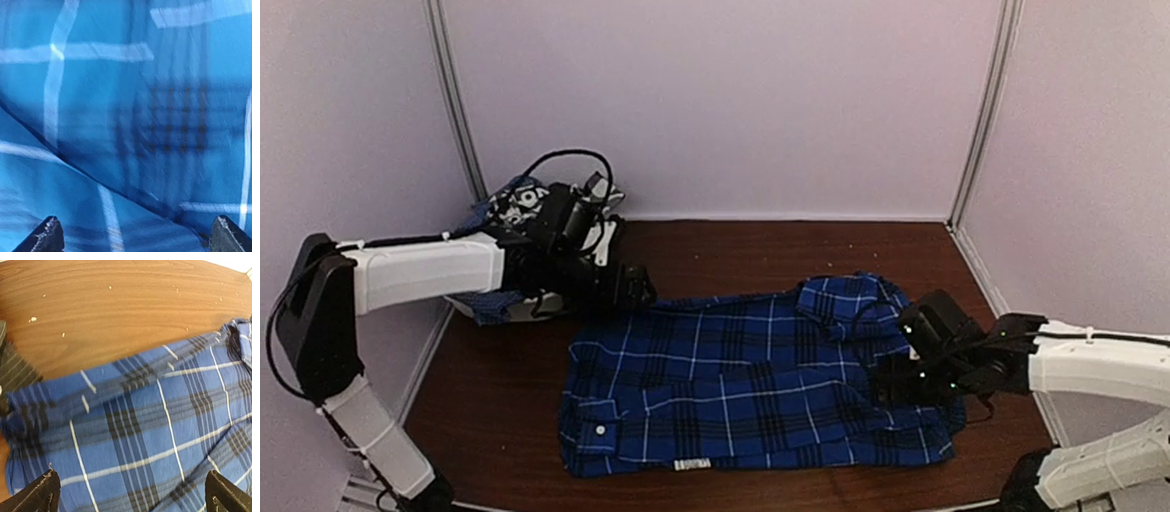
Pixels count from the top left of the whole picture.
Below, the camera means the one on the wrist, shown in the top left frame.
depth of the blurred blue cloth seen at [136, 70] 15.2 centimetres.
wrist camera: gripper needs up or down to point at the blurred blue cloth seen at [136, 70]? Up.
